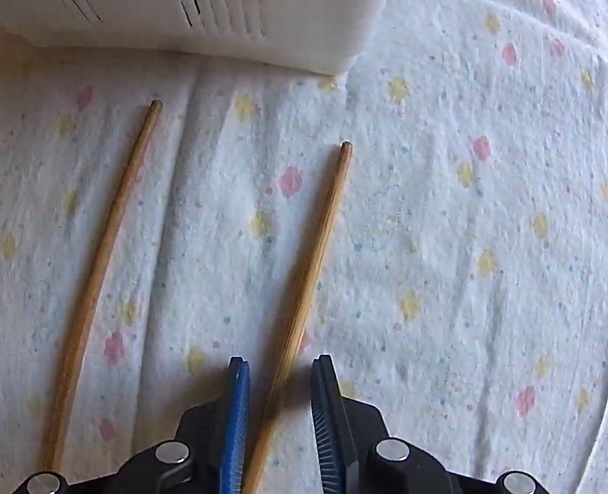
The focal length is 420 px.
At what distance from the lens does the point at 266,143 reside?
134mm

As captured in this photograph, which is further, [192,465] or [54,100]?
[54,100]

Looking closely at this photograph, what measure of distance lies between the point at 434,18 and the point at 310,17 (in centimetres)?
6.8

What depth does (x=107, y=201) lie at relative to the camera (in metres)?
0.13

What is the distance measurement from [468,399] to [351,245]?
6.7 centimetres

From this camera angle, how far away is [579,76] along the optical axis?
141 millimetres

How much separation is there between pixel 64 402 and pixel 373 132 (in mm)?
141

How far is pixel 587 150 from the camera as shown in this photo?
0.14 meters

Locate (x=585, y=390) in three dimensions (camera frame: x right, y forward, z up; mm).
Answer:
(113, 132, -54)

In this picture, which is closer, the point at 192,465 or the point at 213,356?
the point at 192,465

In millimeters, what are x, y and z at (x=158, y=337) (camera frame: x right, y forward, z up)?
(-47, 127, -29)

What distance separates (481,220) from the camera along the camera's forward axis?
0.442 ft

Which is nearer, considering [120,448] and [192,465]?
[192,465]

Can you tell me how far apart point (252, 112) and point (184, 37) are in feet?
0.11

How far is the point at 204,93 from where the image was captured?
13.3 cm

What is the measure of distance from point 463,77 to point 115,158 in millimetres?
126

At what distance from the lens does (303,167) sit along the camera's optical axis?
13.3 cm

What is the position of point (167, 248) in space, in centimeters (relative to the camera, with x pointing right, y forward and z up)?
(-4.3, 12.9, 0.0)

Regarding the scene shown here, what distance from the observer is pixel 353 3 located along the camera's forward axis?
0.297 ft

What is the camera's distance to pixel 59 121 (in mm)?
131
